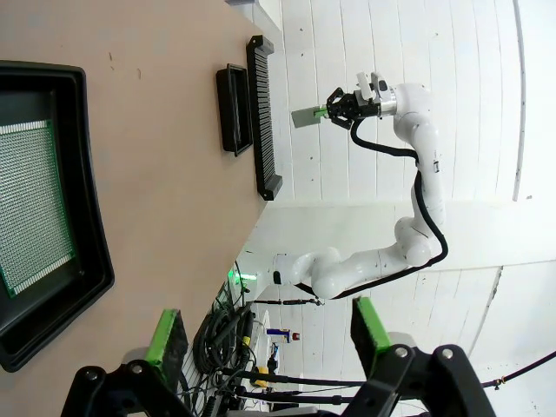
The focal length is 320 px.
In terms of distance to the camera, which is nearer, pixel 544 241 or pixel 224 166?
pixel 224 166

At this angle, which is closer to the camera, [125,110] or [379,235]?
[125,110]

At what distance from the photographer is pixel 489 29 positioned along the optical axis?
153.0 cm

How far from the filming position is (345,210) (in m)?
2.119

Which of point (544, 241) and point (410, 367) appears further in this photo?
point (544, 241)

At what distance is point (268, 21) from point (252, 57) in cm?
57.9

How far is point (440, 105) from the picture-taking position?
1.807 m

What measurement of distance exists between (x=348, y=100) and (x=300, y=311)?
2.021 m

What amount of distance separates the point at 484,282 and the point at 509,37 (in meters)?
1.885

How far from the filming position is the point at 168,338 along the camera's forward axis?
114 millimetres

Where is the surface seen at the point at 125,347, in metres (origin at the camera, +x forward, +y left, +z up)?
(0.296, 0.166, -0.148)

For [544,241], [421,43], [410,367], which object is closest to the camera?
[410,367]

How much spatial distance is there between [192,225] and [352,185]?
1.718 meters

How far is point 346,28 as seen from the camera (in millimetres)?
1734

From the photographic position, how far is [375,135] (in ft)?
6.329

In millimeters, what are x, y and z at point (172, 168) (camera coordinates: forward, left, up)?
(418, 145, 62)

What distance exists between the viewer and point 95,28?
0.766 ft

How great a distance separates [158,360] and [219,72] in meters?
0.562

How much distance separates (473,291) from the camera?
2.143m

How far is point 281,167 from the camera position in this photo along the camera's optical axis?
2.108 metres

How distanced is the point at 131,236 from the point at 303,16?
76.83 inches

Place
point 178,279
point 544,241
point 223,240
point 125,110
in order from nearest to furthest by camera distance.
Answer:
point 125,110, point 178,279, point 223,240, point 544,241

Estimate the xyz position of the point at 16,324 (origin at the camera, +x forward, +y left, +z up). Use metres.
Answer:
(0.160, 0.188, -0.081)
